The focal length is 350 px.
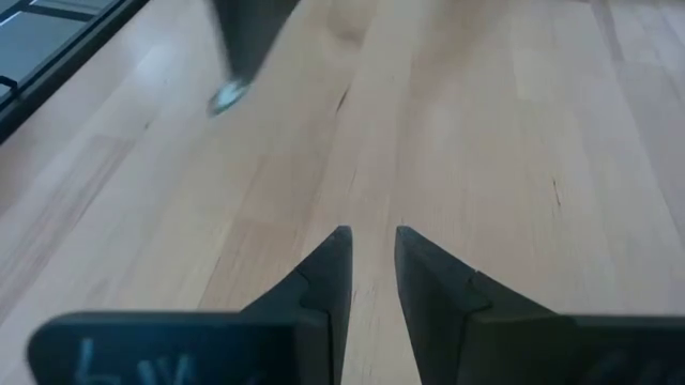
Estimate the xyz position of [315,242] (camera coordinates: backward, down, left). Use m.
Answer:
(-0.213, 0.031, 0.016)

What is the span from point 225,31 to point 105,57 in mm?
188

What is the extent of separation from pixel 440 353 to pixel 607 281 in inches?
7.44

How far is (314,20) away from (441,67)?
0.139m

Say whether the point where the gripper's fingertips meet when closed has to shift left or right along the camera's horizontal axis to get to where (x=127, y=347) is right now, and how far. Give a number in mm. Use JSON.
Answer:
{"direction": "left", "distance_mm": 32}

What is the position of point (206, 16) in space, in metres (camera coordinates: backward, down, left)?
(-0.351, -0.178, 0.137)

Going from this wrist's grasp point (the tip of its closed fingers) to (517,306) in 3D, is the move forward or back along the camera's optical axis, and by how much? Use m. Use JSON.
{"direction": "back", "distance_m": 0.047}

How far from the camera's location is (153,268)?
0.200 meters

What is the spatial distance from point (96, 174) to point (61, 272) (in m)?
0.070

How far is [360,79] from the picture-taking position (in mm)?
302

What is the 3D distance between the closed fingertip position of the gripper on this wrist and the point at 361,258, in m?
0.102

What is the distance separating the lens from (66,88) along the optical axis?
28.5cm

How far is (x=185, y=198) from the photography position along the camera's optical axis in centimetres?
22.8

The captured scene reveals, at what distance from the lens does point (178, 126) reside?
26.4cm

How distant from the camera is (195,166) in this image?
0.798ft

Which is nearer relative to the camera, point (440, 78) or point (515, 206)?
point (515, 206)

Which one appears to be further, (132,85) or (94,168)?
(132,85)

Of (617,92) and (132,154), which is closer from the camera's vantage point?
(132,154)

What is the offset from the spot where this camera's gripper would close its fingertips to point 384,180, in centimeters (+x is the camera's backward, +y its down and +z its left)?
(-13.2, -2.6, -2.0)

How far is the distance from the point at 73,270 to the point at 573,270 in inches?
11.60

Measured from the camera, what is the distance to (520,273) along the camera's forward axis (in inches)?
8.12

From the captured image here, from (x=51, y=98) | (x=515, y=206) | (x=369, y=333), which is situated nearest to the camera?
(x=369, y=333)

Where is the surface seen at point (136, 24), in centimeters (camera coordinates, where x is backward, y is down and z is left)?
(-34.1, -16.6, 20.3)

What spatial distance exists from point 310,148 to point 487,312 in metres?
0.208

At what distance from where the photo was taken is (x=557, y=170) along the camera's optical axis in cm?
25.1

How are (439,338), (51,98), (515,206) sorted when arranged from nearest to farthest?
(439,338) < (515,206) < (51,98)

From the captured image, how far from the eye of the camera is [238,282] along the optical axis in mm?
197
